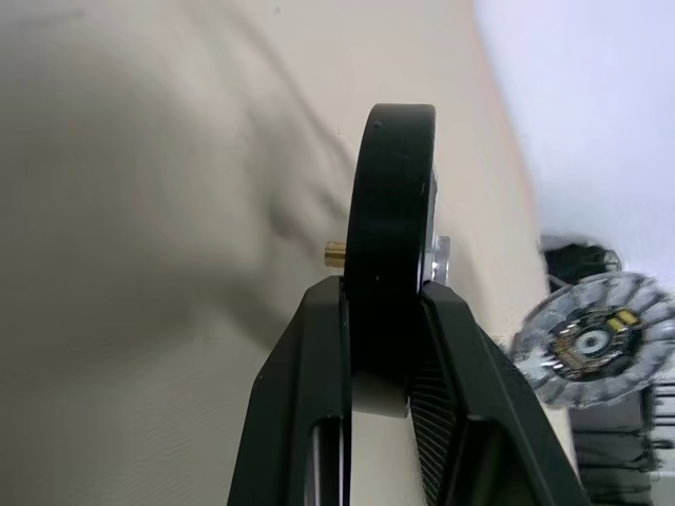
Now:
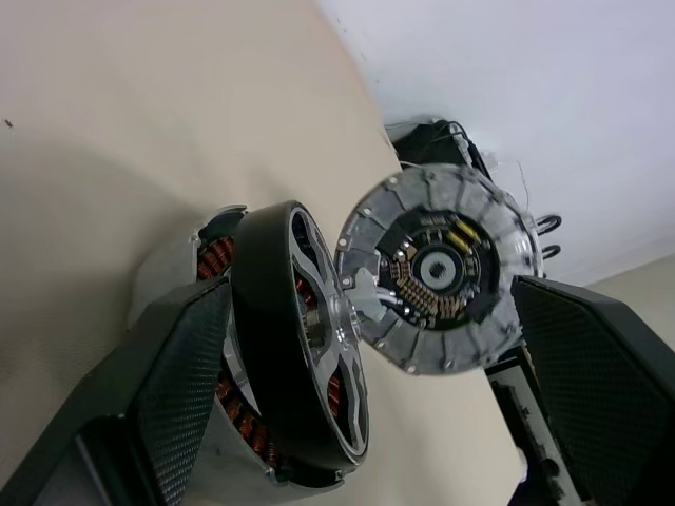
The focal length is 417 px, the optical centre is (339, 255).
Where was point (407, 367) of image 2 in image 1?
[552, 404]
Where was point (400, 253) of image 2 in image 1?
[566, 330]
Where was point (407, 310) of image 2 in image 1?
[561, 368]
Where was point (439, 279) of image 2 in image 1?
[591, 347]
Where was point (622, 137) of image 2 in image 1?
out of view
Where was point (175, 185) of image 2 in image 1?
hidden
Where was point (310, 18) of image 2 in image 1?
out of view
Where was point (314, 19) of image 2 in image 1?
out of view
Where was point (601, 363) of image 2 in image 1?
on the gripper
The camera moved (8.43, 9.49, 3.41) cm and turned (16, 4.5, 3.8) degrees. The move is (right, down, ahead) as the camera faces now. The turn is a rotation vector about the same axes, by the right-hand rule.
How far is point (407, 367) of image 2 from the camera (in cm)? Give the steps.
In image 1: (552, 404)
Lens distortion: small
Corrected for the turn = (552, 404) rotated by (-16, -4.5, -3.8) degrees = (554, 528)
Shift in y = 528 − 367 = 161 px
Pixels from centre = 528 − 255 = 273 px
Depth = (focal length × move down − pixels from centre × move ahead) ÷ shift = (417 × 9.49 − 273 × 3.41) ÷ 161 = (3957.33 − 930.93) ÷ 161 = 3026.4 ÷ 161 = 18.8 cm
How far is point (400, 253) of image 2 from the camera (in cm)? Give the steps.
In image 1: (566, 330)
Lens distortion: small
Corrected for the turn = (566, 330) rotated by (-16, -4.5, -3.8) degrees = (551, 438)
Shift in y = 438 − 253 = 185 px
Pixels from centre = 438 − 255 = 183 px
Depth = (focal length × move down − pixels from centre × move ahead) ÷ shift = (417 × 9.49 − 183 × 3.41) ÷ 185 = (3957.33 − 624.03) ÷ 185 = 3333.3 ÷ 185 = 18.0 cm
